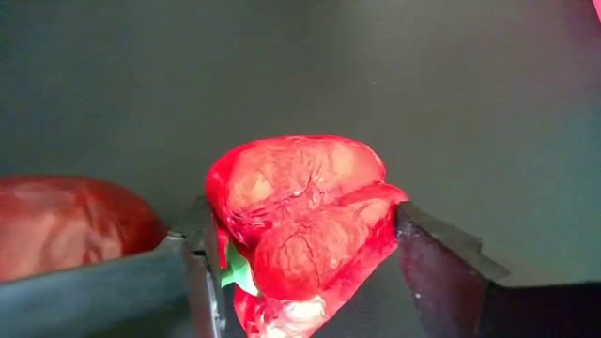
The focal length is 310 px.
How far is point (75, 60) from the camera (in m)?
0.182
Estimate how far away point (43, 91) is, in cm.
17.5
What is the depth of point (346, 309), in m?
0.127
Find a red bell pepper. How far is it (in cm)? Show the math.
Pixel: (303, 200)
Endpoints: (291, 136), (336, 312)
Apparent size = sqrt((336 - 291)^2 + (312 - 136)^2) = 182 px
Physical size: about 5.8 cm
Depth = focal length * physical size / apparent size = 310 * 5.8 / 182 = 9.9 cm
